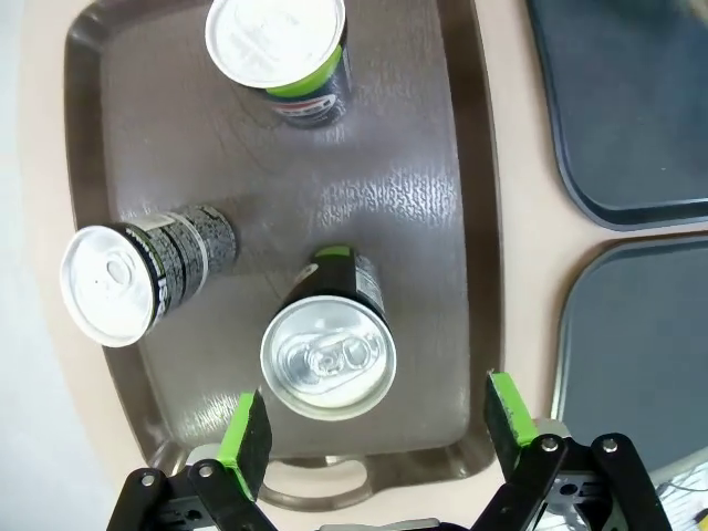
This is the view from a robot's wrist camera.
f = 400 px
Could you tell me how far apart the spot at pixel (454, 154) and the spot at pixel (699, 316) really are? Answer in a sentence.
The direct distance between the spot at pixel (454, 154) and the spot at pixel (699, 316) works out to 0.276 metres.
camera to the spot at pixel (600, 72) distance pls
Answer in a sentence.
The depth at the spot at pixel (600, 72) is 0.227 metres.
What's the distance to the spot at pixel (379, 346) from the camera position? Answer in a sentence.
The camera is separated from the spot at pixel (379, 346) by 0.149 metres.
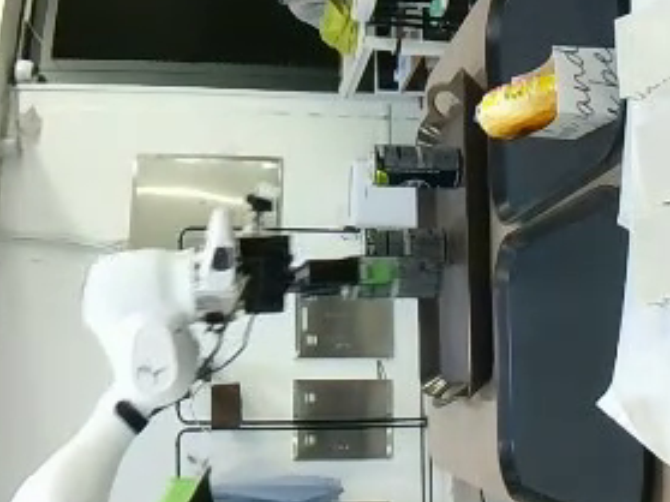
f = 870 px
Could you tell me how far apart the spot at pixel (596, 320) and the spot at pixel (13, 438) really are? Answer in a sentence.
The direct distance between the spot at pixel (596, 320) and the spot at pixel (13, 438) works out to 4.118 metres.
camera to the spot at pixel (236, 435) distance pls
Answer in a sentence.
The depth at the spot at pixel (236, 435) is 4.419 metres.
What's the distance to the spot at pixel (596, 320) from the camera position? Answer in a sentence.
The camera is separated from the spot at pixel (596, 320) by 0.653 metres.
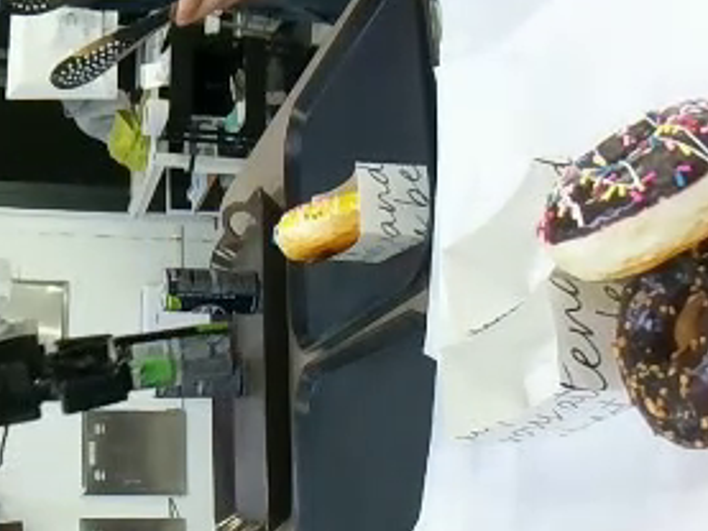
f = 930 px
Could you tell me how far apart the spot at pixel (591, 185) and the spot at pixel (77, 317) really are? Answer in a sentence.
The direct distance between the spot at pixel (591, 185) and the spot at pixel (77, 317) works out to 4.282 metres.
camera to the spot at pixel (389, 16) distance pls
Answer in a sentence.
The depth at the spot at pixel (389, 16) is 0.724 metres.
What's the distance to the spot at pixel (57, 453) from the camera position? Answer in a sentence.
The camera is separated from the spot at pixel (57, 453) by 4.190 metres.
